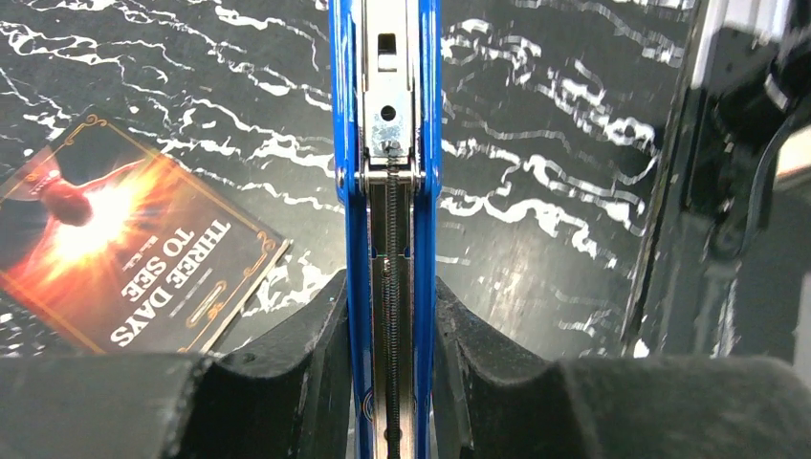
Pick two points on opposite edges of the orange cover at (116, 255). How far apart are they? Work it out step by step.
True size ≈ 14.5 cm
Edge pixels: (60, 334), (180, 166)
Size in the image = sqrt((180 - 60)^2 + (334 - 166)^2) = 206 px
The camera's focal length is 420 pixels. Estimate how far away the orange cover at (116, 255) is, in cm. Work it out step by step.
Depth = focal length * true size / size in the image = 420 * 14.5 / 206 = 29.6 cm
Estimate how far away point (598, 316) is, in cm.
32.2
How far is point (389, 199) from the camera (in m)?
0.109
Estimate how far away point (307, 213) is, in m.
0.335
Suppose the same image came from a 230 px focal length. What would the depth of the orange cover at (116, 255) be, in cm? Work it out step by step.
Depth = focal length * true size / size in the image = 230 * 14.5 / 206 = 16.2 cm
